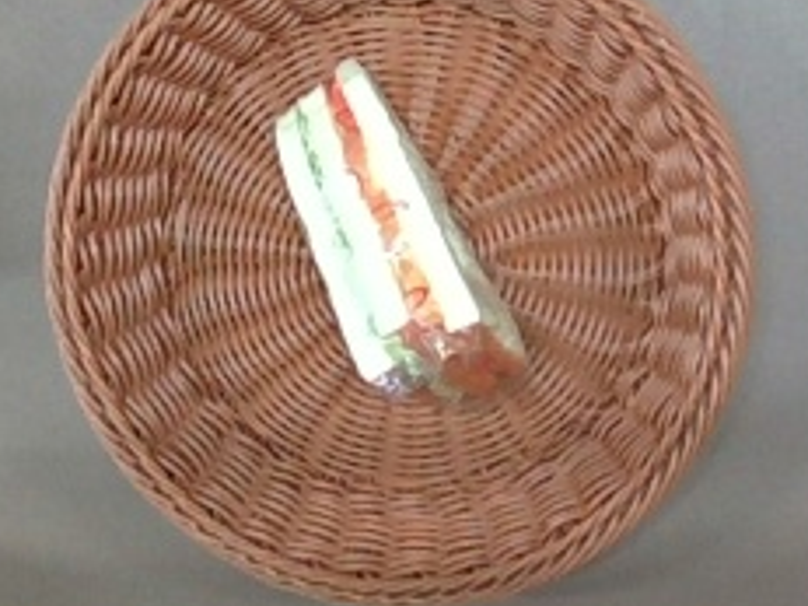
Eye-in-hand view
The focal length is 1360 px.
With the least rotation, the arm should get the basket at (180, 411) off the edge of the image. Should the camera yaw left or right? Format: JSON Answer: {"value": "right"}
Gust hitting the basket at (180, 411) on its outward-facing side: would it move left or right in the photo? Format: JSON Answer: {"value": "right"}
